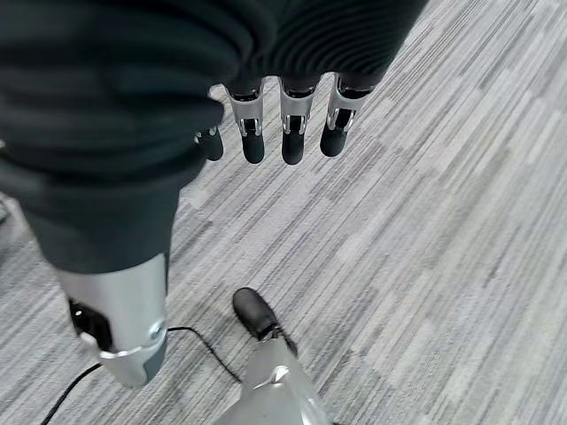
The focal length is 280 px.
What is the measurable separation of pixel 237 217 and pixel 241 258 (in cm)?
10.1

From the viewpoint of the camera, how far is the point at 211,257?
637 mm

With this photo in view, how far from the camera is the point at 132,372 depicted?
7.5cm

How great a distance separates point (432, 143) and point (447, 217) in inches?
8.05

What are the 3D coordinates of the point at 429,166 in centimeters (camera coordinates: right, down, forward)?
(41.5, -15.1, 73.0)

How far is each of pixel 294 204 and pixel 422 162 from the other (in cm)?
35.9

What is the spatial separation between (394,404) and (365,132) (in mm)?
642

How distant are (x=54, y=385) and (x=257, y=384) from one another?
0.52m

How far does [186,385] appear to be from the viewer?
0.56 metres

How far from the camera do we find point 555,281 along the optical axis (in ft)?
2.19

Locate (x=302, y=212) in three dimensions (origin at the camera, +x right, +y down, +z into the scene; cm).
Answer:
(8.0, -3.2, 67.9)

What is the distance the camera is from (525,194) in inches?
28.45

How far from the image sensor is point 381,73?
0.09 m

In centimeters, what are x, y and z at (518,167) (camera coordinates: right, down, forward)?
(66.0, -15.2, 74.0)

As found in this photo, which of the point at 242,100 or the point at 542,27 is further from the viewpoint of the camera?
the point at 542,27

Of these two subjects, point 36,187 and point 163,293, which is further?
point 163,293

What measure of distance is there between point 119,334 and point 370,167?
0.74m

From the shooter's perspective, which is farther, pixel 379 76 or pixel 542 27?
pixel 542 27

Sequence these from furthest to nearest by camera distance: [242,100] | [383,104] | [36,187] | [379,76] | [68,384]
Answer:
[383,104], [68,384], [242,100], [379,76], [36,187]

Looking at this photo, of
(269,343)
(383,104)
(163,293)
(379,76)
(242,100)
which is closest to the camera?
(163,293)

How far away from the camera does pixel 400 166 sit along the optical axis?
0.73 meters

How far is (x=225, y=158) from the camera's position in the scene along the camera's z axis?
0.71 m

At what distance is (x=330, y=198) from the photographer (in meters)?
0.69
